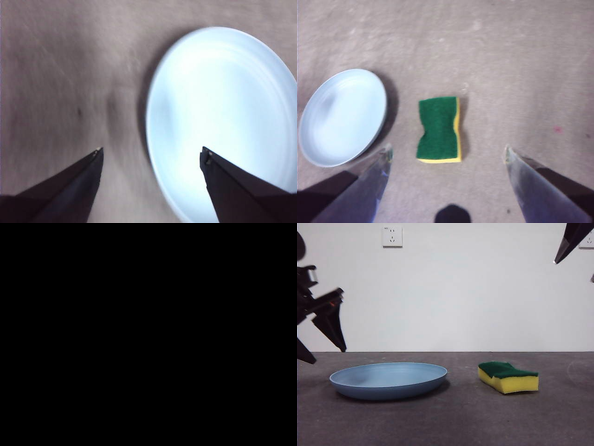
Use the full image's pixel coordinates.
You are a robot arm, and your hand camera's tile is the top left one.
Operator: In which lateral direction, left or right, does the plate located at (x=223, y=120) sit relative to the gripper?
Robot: Right
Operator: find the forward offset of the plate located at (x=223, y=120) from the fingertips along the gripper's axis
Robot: About 9.1 centimetres
